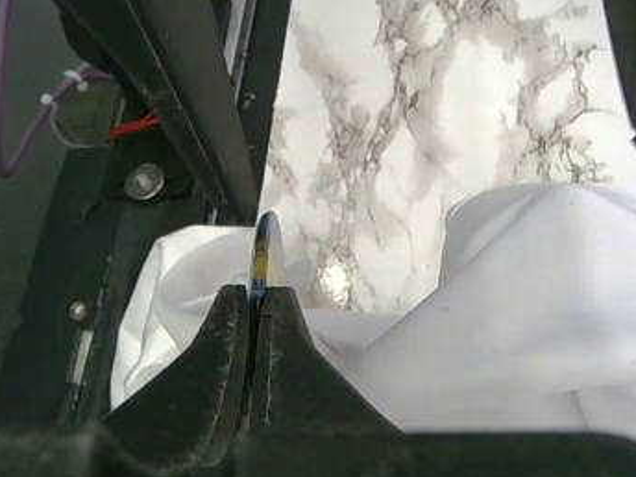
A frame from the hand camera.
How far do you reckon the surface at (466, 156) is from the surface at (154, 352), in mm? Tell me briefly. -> Taking depth into account, the surface at (466, 156) and the surface at (154, 352) are 227mm apart.
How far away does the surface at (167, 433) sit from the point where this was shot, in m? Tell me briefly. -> The surface at (167, 433) sits 0.078m from the camera.
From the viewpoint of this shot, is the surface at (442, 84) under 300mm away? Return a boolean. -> False
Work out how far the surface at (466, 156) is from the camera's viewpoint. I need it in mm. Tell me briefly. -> Seen from the camera, the surface at (466, 156) lies at a depth of 465mm.
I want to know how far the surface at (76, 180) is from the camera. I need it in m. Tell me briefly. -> Relative to the camera, the surface at (76, 180) sits at a depth of 0.535m.
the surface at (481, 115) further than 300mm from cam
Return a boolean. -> True
